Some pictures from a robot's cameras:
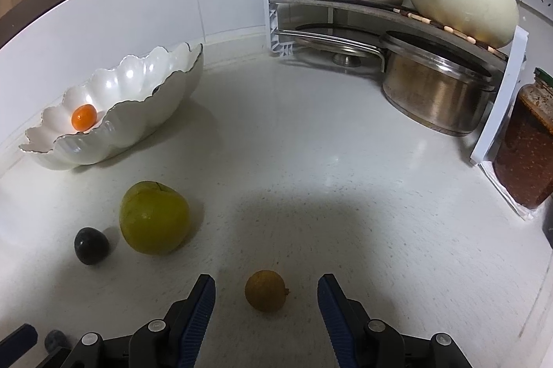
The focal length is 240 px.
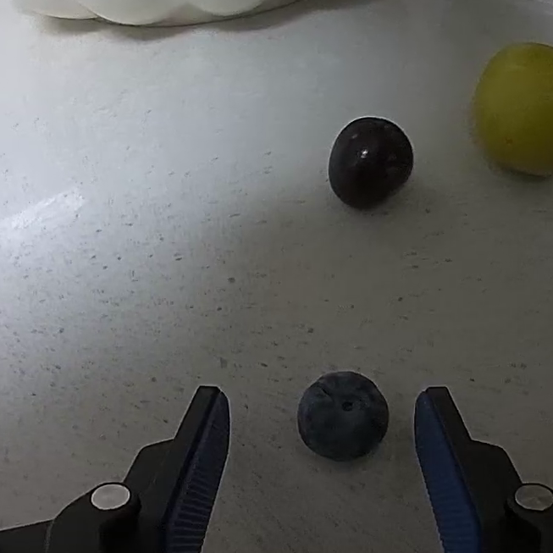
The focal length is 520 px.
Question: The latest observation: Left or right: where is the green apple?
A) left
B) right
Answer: B)

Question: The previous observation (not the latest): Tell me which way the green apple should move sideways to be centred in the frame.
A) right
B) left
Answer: A)

